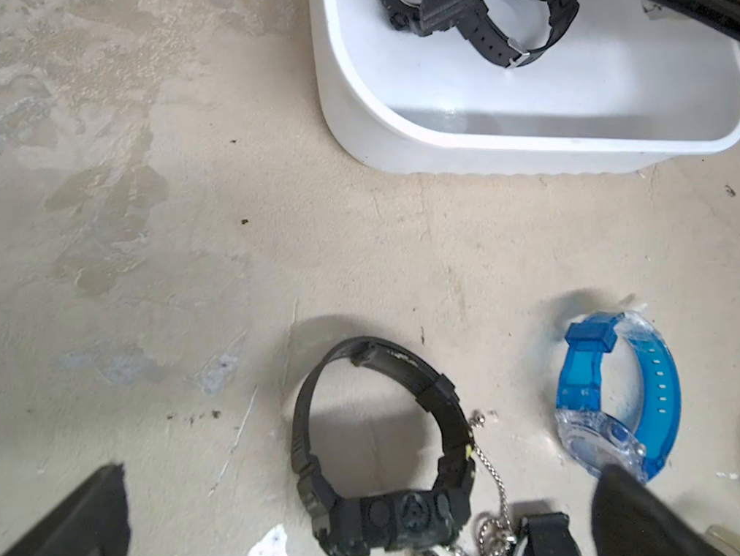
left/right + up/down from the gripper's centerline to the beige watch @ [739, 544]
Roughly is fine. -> right: 18 centimetres, down: 15 centimetres
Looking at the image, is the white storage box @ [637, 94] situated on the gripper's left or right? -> right
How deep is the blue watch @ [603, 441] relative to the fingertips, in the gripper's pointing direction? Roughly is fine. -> approximately 9 centimetres
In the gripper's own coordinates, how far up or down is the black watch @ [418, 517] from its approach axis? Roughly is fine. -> down: 8 centimetres
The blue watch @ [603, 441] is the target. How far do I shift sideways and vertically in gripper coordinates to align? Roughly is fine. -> right: 11 centimetres, down: 10 centimetres
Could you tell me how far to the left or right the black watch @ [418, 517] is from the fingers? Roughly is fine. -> right: 2 centimetres
